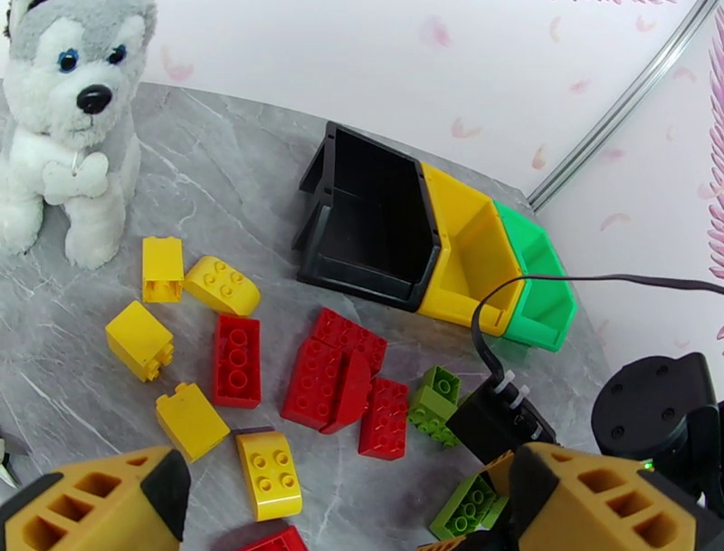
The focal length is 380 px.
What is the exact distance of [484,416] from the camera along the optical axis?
0.666 ft

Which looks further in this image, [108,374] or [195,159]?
[195,159]

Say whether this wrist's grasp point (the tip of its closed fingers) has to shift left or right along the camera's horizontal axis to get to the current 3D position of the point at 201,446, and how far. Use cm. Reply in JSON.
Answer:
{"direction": "left", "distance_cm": 9.1}

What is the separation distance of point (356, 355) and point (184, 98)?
0.399 metres

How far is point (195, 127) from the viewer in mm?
402

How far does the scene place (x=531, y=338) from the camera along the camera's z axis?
1.370ft

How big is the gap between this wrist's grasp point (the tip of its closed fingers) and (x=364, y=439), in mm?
201

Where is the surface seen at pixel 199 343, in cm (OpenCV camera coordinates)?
(-11.4, 4.4, 26.9)

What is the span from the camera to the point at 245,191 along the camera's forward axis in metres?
0.380

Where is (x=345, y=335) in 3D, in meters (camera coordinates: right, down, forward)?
(-0.004, 0.042, 0.309)

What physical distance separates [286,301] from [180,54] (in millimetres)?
368

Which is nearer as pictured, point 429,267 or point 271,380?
point 271,380

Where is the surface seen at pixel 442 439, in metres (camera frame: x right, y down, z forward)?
(0.083, 0.139, 0.312)

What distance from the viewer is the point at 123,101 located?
6.80 inches

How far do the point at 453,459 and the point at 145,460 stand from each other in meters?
0.301

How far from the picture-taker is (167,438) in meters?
0.217

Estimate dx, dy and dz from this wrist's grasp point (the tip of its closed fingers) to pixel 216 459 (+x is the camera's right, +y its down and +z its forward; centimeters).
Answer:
(-9.3, 7.1, 13.6)

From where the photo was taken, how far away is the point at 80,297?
0.235 meters

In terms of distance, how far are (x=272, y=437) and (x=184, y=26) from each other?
47.8 centimetres

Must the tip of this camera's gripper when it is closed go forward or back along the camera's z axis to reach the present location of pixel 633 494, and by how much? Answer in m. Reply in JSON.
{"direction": "back", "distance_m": 0.037}

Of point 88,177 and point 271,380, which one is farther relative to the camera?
point 271,380

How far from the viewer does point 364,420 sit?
0.291 m

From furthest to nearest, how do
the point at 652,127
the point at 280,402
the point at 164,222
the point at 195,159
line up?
the point at 652,127, the point at 195,159, the point at 164,222, the point at 280,402

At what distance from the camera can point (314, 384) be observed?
27.4cm

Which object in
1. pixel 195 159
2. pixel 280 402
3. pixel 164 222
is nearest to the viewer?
pixel 280 402

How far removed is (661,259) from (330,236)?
0.649 metres

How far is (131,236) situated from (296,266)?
0.157 metres
